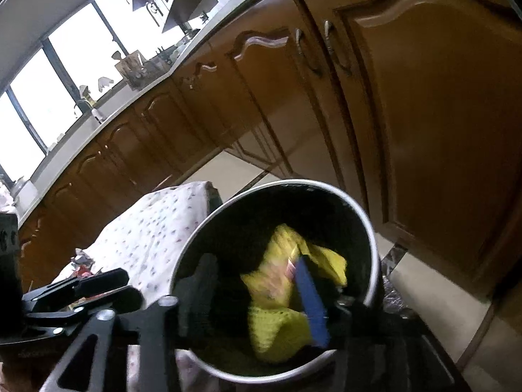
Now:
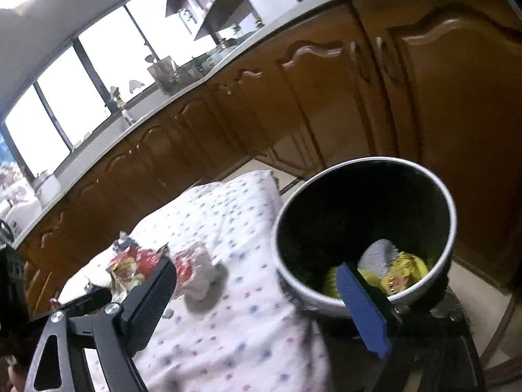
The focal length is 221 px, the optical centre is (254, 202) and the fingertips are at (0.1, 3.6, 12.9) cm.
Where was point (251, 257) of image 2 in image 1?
[162, 290]
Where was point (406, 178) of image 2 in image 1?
[329, 202]
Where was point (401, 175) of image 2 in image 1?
[326, 200]
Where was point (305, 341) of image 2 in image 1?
[197, 383]
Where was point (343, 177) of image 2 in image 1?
[256, 202]
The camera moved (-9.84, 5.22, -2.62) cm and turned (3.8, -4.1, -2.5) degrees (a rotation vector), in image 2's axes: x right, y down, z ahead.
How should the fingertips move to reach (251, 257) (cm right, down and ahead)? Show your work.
Match in image 1: (162, 290)
Lens distortion: too large to triangulate
Estimated depth ≈ 26.8 cm
Right of the camera = (x − centre x) × depth ÷ focal length = (251 − 254) × 26.8 ÷ 221 = -0.4 cm
Down from the camera = (y − centre y) × depth ÷ focal length = (257 − 202) × 26.8 ÷ 221 = 6.7 cm
From the fingertips = (right, down, depth) − fingertips = (-0.4, 6.7, 26.8) − (0.1, 3.6, 12.9) = (-0.5, 3.1, 13.9) cm
Between the fingers? no
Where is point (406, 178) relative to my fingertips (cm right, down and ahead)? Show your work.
Match in image 1: (329, 202)
Lens distortion: too large to triangulate
Estimated depth ≈ 22.7 cm
Right of the camera ≈ 19.1 cm
Down from the camera ≈ -3.1 cm
From the fingertips = (right, down, depth) − fingertips = (19.1, -3.1, 22.7) − (0.1, 3.6, 12.9) = (19.0, -6.7, 9.8) cm
Between the fingers? no
